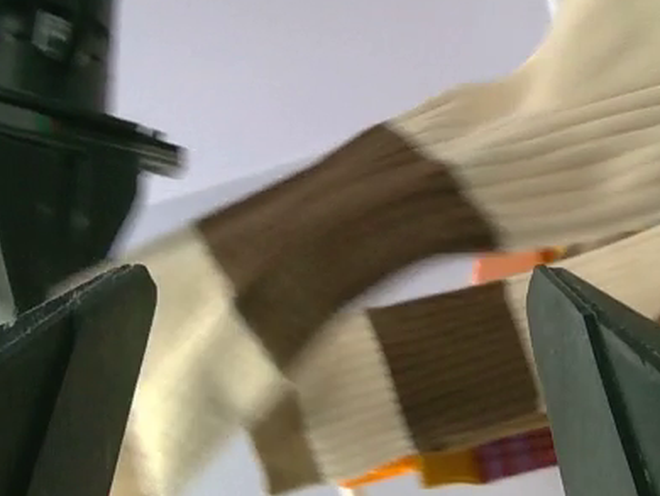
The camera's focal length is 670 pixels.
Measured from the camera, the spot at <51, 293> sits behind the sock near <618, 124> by 2.6 centimeters.
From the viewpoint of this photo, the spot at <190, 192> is 106.5 centimeters away.
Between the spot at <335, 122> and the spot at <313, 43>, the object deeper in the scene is the spot at <335, 122>.
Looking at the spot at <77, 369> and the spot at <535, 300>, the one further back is the spot at <535, 300>.
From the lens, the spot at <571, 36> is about 17.9 centimeters away.
